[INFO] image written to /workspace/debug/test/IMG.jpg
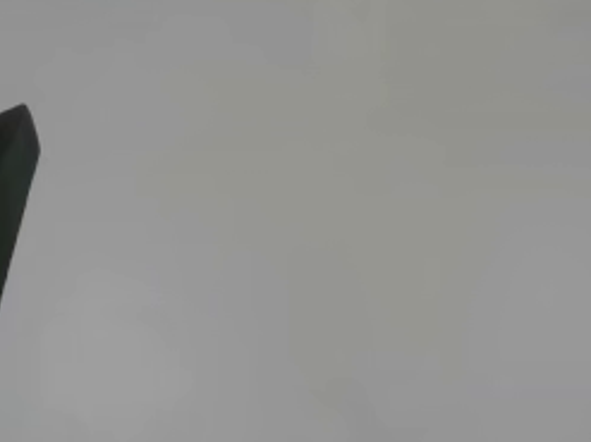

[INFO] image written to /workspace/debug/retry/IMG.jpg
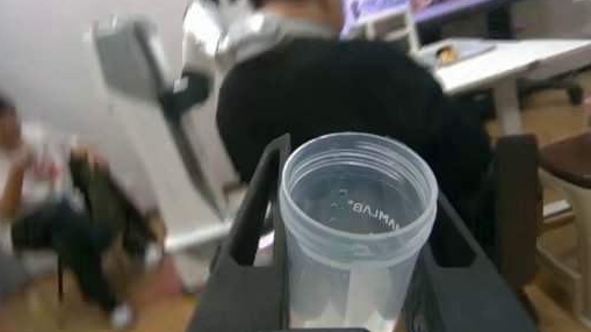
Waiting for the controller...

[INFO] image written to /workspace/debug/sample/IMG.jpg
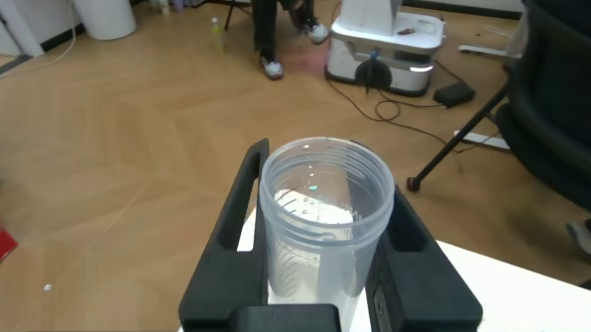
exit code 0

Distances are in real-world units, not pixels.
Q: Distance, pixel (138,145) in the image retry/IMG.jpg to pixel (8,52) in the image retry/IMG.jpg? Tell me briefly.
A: Just about 69.7 inches.
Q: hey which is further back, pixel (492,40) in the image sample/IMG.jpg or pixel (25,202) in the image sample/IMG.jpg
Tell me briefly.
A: Pixel (492,40) in the image sample/IMG.jpg is more distant.
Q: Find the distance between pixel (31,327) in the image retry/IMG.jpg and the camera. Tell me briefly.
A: About 83.5 inches from the camera.
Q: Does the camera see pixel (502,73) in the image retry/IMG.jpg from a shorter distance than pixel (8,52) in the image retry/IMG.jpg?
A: yes
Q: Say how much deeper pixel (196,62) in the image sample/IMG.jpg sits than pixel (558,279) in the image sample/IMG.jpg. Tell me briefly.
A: My estimate is 36.4 inches.
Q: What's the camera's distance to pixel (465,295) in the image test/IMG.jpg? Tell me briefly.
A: 10.8 inches from the camera.
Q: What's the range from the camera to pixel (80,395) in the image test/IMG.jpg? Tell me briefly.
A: Approximately 10.0 inches.
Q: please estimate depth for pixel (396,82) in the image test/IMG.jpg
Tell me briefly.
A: It's about 14.1 inches away.
